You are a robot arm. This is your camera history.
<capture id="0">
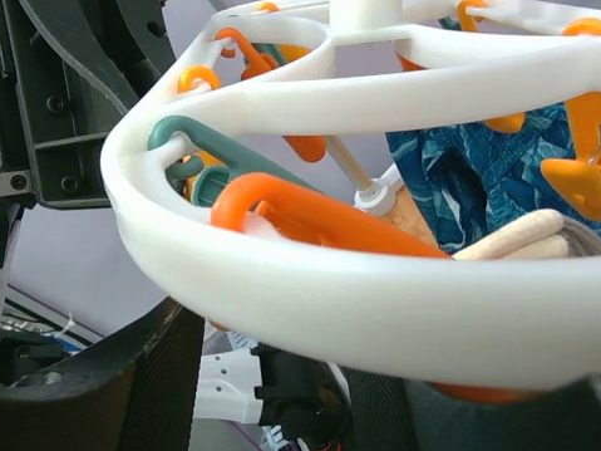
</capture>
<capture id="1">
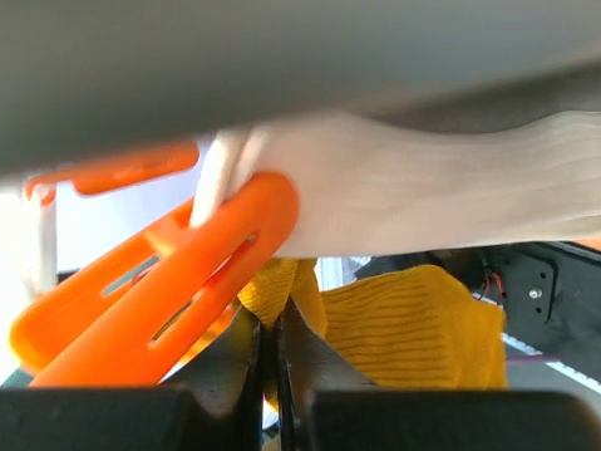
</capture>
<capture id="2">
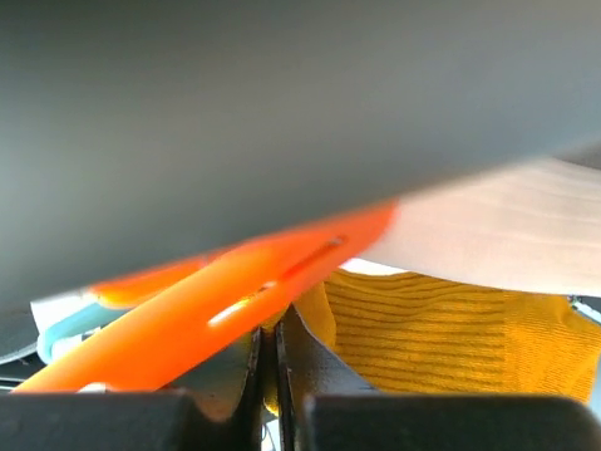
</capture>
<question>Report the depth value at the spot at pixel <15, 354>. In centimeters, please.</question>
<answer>17.0</answer>
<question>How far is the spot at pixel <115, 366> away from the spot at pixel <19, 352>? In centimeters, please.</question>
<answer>11.5</answer>
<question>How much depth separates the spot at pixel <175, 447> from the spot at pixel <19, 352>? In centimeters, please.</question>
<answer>13.8</answer>
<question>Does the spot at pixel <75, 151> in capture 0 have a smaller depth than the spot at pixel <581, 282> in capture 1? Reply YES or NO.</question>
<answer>YES</answer>
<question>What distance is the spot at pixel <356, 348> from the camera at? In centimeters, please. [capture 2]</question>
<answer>15.1</answer>
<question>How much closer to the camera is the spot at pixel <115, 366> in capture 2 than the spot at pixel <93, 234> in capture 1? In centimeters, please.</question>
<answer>57.1</answer>
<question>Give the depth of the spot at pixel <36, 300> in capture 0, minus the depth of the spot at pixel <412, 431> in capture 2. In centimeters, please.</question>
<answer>66.1</answer>
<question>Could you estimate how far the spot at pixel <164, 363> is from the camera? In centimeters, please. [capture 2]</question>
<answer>8.7</answer>
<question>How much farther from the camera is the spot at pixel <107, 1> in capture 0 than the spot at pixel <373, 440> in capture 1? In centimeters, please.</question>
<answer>14.7</answer>
